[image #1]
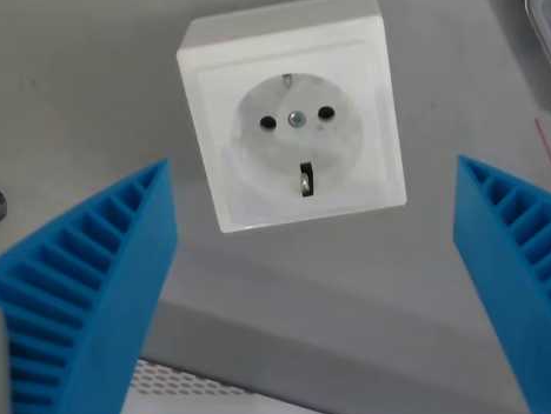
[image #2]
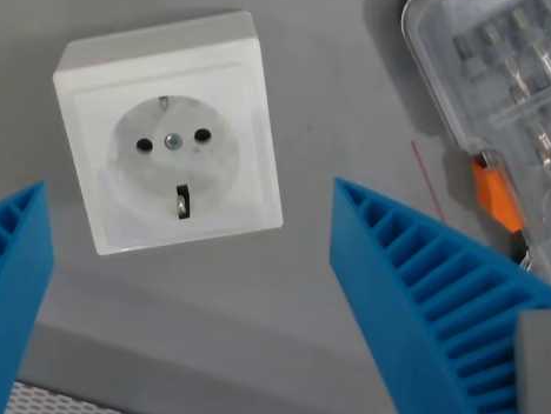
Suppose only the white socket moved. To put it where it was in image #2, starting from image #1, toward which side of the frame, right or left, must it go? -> Left.
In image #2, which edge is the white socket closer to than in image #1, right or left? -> Left.
